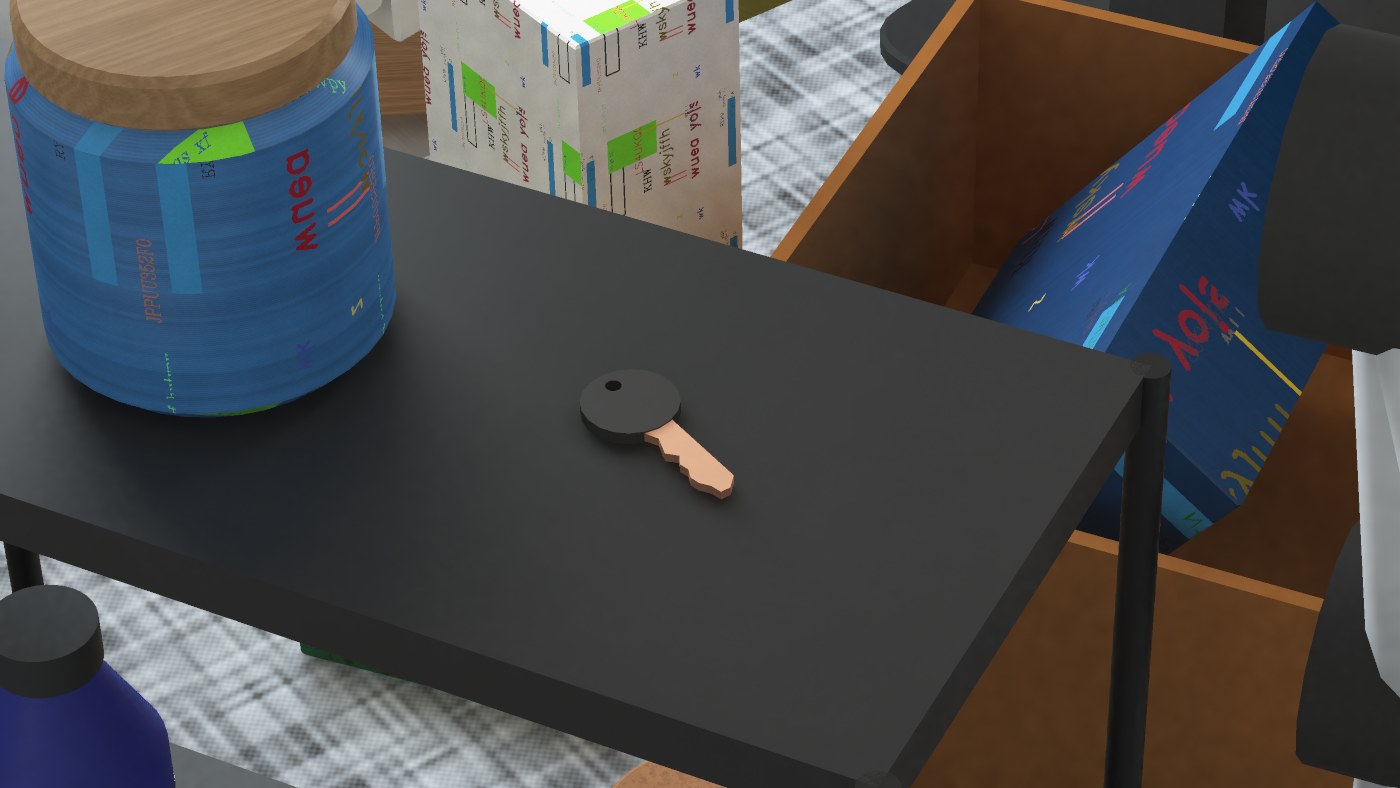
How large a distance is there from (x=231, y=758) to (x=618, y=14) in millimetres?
264

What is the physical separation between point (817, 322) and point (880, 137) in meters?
0.333

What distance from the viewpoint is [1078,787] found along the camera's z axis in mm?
1190

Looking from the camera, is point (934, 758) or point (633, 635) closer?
point (633, 635)

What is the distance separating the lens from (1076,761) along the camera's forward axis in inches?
46.59

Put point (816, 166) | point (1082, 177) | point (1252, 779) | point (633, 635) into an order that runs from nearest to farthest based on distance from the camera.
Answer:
point (633, 635), point (1252, 779), point (1082, 177), point (816, 166)

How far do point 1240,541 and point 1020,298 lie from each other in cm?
11.0

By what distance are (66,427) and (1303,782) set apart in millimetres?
401

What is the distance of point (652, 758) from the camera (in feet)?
2.857

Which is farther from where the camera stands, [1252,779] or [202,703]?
[202,703]

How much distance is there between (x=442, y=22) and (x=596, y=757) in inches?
9.80

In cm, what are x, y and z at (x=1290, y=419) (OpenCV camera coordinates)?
(20.2, 0.9, 135.4)

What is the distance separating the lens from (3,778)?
104.5cm

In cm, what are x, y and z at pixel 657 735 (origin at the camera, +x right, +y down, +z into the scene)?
(-0.9, 7.5, 86.5)

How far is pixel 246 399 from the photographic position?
93.3 centimetres

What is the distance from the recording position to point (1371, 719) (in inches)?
38.63

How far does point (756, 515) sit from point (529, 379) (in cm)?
7.4

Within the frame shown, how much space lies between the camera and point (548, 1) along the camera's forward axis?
49.23 inches

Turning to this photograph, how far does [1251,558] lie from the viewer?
4.262 feet

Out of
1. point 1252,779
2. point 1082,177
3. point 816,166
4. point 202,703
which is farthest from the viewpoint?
point 816,166

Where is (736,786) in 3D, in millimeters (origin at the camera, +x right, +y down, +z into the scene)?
(8, 86, 863)

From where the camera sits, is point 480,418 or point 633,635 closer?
point 633,635

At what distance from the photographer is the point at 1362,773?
99.7 centimetres
